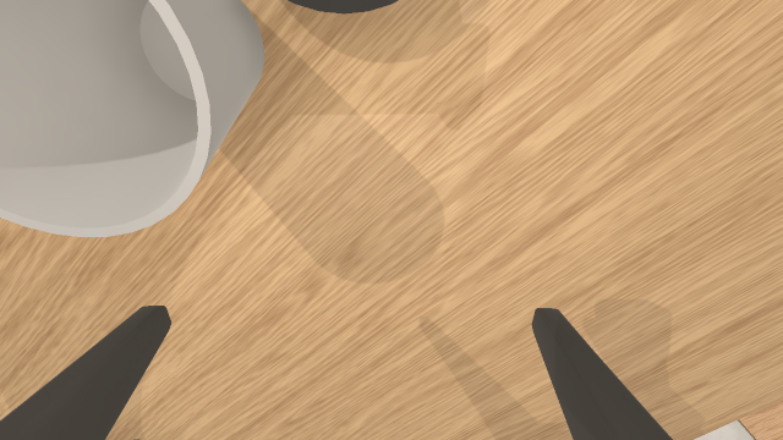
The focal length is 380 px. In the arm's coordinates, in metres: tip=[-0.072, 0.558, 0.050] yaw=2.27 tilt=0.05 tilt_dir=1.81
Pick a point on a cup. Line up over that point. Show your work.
Cup: pixel (116, 106)
Spot straight below the gripper: (361, 159)
Error right in the image ~ -0.093 m
Error up in the image ~ 0.037 m
Image right, in the arm's axes = (cos(yaw), sin(yaw)) = (cos(2.27), sin(2.27)) = (-0.644, 0.765)
Image up, in the arm's axes = (-sin(yaw), cos(yaw)) = (-0.765, -0.644)
Move = error right * image right + error up * image up = -0.093 * (-0.644, 0.765) + 0.037 * (-0.765, -0.644) = (0.032, -0.095) m
New position = tip + move = (-0.072, 0.558) + (0.032, -0.095) = (-0.040, 0.463) m
Length of the move = sqrt(0.032**2 + (-0.095)**2) = 0.100 m
Lined up to begin with (within 0.02 m)? 0.100 >= 0.02, so no
